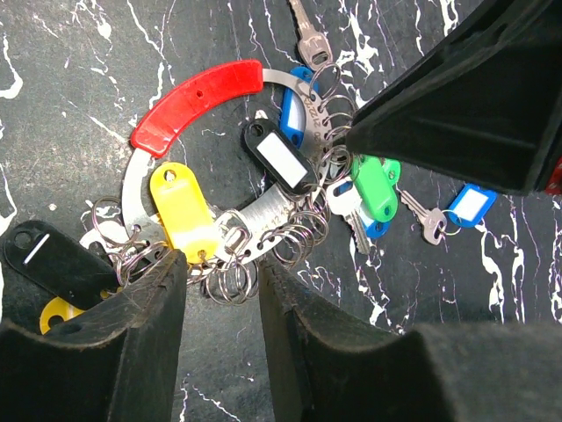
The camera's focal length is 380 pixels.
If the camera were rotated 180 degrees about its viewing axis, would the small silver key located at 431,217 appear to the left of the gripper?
yes

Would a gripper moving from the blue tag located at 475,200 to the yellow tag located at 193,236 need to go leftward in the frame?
yes

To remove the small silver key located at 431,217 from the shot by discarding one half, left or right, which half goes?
right

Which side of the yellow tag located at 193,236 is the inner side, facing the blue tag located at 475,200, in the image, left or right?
right

